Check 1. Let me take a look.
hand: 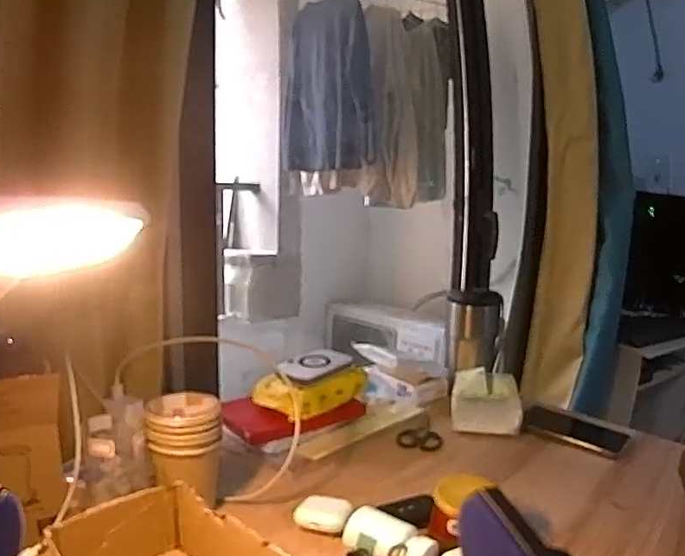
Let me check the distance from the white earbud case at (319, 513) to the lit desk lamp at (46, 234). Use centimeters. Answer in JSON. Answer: {"value_cm": 34.6}
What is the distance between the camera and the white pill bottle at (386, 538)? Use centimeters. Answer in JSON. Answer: {"value_cm": 39.3}
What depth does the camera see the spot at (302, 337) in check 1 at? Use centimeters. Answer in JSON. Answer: {"value_cm": 270.2}
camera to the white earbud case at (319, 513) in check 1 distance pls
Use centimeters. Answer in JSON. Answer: {"value_cm": 44.9}
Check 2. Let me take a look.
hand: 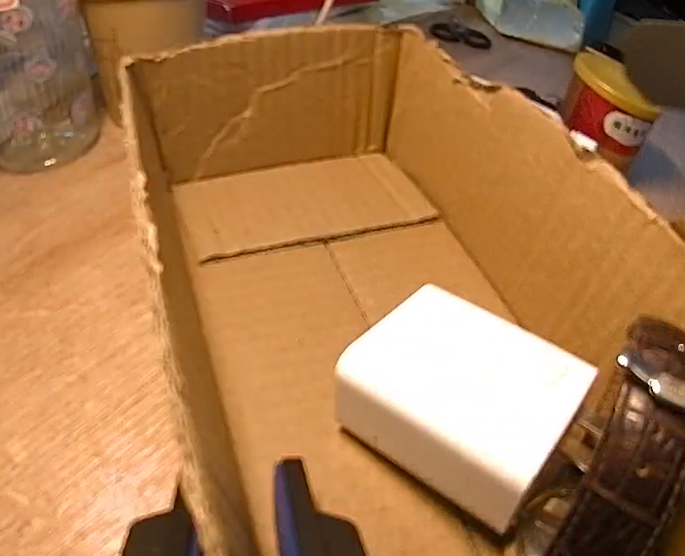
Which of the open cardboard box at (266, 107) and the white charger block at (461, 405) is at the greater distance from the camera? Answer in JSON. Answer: {"value": "open cardboard box"}
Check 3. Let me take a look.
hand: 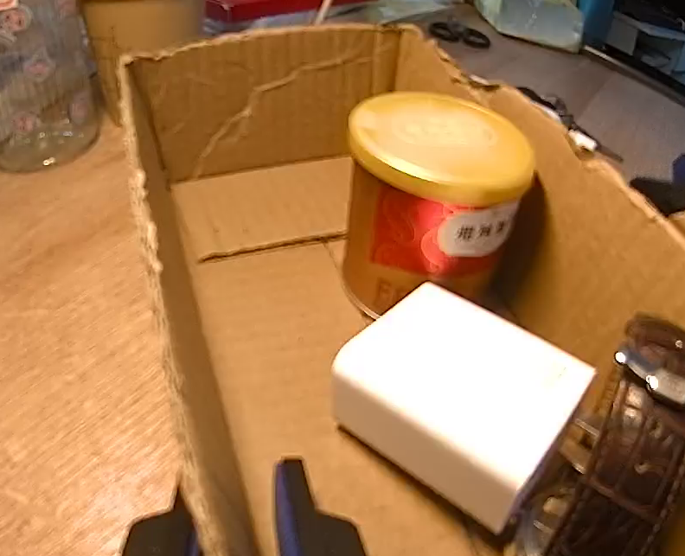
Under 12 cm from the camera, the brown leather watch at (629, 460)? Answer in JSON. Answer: {"value": true}
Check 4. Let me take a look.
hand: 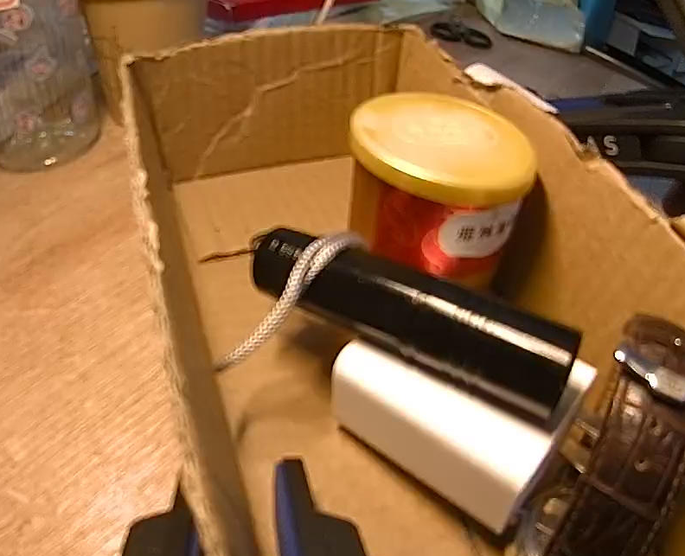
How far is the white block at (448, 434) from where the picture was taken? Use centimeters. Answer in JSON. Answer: {"value_cm": 11.3}
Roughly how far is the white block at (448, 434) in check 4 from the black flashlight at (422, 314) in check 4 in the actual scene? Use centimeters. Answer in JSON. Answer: {"value_cm": 2.8}
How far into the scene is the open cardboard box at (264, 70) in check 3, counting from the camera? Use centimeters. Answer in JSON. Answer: {"value_cm": 20.8}
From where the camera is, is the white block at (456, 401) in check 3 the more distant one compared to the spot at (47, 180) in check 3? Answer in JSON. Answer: {"value": false}
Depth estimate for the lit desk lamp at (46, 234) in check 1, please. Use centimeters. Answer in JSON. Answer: {"value_cm": 23.6}
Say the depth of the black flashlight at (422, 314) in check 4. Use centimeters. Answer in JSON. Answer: {"value_cm": 11.9}
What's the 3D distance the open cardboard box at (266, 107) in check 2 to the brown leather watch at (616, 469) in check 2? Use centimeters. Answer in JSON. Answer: {"value_cm": 18.9}
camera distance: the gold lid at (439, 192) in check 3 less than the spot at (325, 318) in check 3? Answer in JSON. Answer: {"value": true}
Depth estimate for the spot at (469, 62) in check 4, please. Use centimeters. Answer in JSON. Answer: {"value_cm": 40.4}
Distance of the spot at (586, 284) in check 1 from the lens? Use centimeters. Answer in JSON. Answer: {"value_cm": 121.2}
